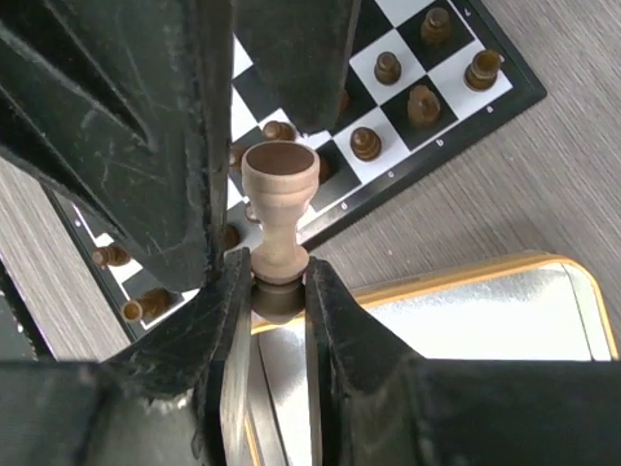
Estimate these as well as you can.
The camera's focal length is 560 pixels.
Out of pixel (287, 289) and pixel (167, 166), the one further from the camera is pixel (287, 289).
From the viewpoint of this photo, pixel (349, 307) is 0.106 m away.
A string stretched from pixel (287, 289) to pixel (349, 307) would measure 0.035 m.
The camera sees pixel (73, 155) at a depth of 0.099 m.
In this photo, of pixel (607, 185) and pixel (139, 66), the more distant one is pixel (607, 185).
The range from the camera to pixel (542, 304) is 0.316 m.
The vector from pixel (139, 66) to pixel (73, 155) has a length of 0.027 m.
